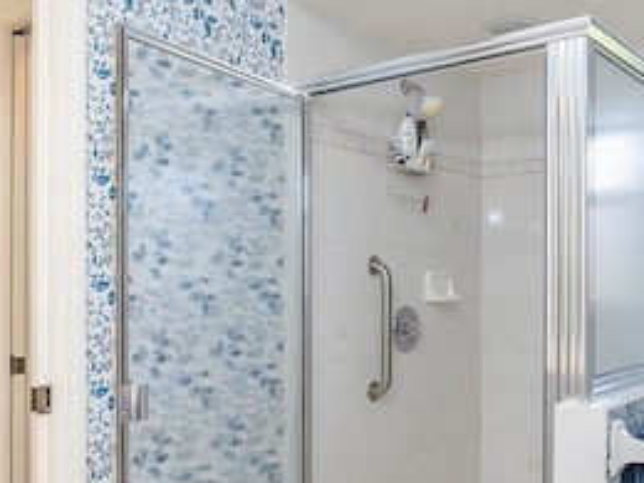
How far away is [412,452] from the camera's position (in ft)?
9.52

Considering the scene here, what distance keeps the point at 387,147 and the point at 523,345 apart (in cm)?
107

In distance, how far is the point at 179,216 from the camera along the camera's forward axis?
1.97m

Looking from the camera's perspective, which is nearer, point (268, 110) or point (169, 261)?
point (169, 261)

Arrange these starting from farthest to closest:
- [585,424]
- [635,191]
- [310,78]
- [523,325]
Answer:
[523,325]
[310,78]
[635,191]
[585,424]

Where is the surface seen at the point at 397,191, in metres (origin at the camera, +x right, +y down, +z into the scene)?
(0.28, -0.18, 2.87)

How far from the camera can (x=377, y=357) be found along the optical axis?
2.74 m

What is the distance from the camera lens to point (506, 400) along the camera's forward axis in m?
3.27

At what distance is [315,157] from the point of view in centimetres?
253

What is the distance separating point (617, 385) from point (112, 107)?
1.52m

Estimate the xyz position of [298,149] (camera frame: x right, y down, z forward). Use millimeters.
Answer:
(-75, -285, 2454)

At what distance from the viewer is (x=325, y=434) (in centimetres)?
254

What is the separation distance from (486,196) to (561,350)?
1518 millimetres

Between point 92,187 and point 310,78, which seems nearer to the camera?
point 92,187

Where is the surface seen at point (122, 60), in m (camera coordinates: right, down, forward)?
(-0.46, -0.41, 1.79)

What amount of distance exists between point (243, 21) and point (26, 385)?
1476mm

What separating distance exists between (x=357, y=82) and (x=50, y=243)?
1073mm

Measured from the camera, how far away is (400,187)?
2.88 meters

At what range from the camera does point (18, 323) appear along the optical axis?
2.72 metres

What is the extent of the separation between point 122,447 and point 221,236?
628 mm

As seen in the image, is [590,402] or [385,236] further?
[385,236]

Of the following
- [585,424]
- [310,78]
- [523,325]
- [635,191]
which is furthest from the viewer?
[523,325]

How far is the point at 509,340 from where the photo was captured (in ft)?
10.7
